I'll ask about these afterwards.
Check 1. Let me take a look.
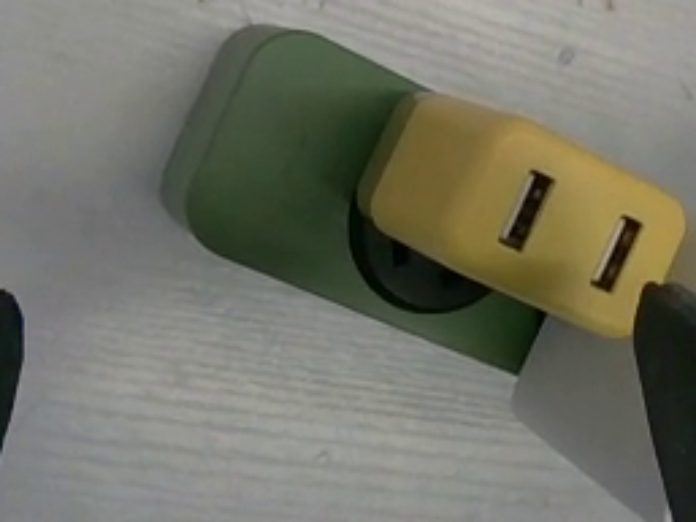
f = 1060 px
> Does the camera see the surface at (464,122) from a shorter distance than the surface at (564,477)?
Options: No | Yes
Yes
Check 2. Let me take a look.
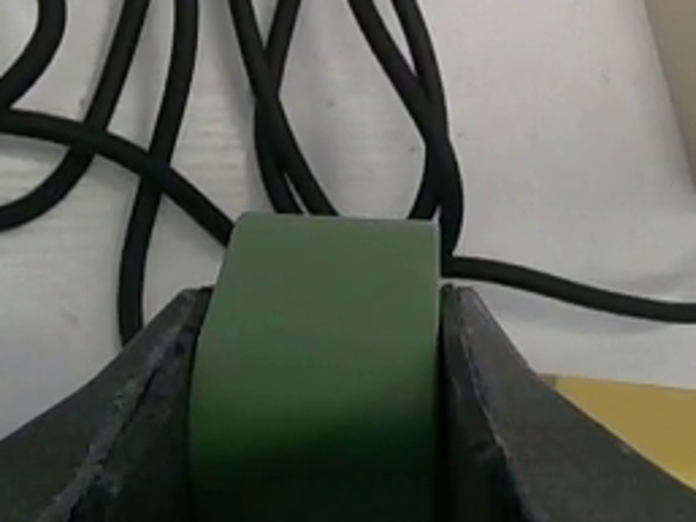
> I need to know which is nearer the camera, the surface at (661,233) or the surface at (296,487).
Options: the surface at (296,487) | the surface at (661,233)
the surface at (296,487)
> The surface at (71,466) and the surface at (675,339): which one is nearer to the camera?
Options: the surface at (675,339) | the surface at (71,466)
the surface at (71,466)
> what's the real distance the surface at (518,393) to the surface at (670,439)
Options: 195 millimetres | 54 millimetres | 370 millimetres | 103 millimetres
54 millimetres
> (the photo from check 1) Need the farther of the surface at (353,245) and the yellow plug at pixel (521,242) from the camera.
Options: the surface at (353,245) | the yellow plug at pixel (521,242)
the surface at (353,245)
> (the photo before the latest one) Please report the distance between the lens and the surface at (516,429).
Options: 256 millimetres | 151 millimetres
256 millimetres
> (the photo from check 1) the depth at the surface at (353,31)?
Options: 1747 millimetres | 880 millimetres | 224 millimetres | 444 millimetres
224 millimetres
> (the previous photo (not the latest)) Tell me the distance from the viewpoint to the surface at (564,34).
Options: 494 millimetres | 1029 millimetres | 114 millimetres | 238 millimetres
238 millimetres
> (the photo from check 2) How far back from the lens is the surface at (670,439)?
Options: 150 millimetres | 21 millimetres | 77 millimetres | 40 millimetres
150 millimetres
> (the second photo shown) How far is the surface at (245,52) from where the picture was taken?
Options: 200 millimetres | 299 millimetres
299 millimetres
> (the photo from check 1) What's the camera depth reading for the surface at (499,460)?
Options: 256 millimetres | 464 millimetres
256 millimetres
